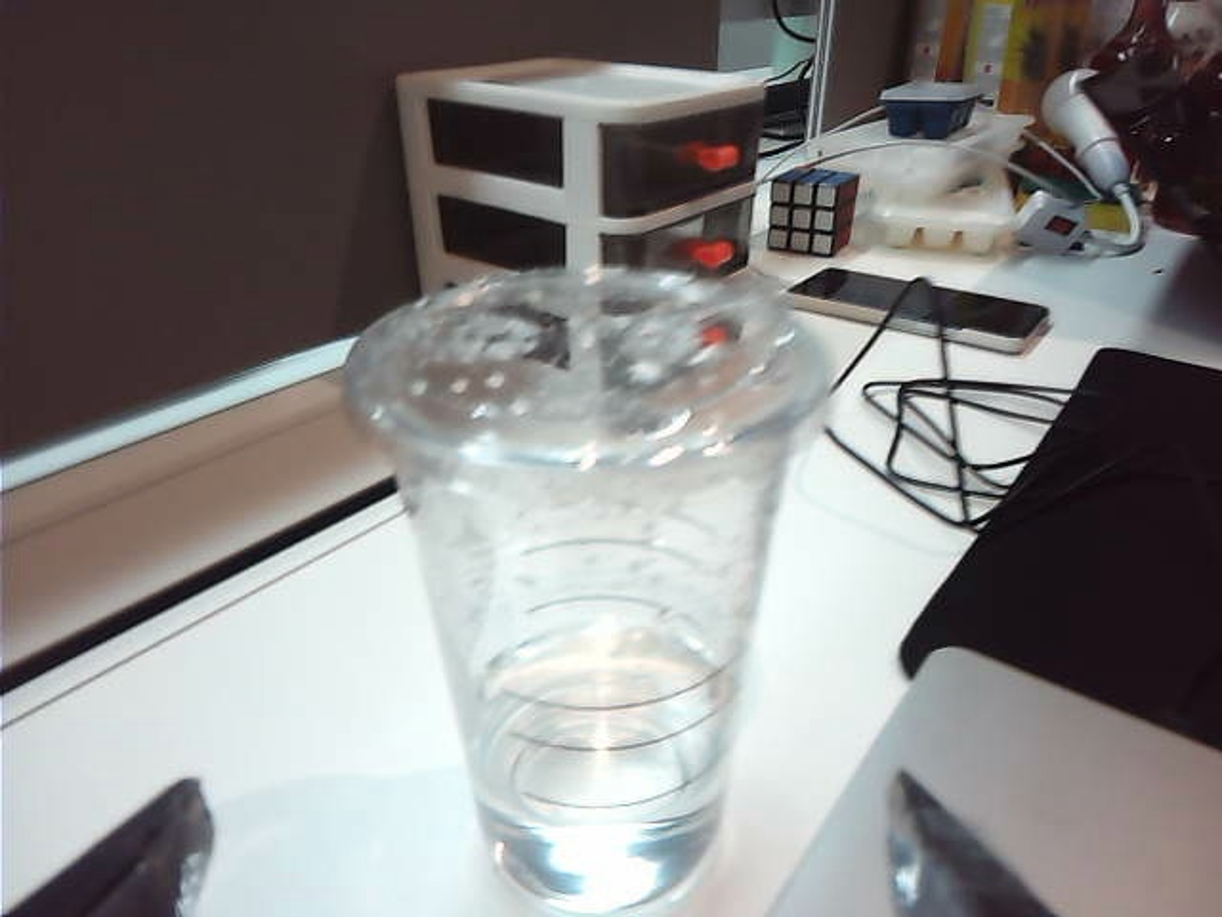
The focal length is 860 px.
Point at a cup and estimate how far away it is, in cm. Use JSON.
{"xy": [592, 430], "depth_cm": 14.4}
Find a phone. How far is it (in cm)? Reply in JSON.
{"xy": [995, 323], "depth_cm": 55.8}
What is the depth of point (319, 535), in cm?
36.6
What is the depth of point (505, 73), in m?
0.485
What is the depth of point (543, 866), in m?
0.206
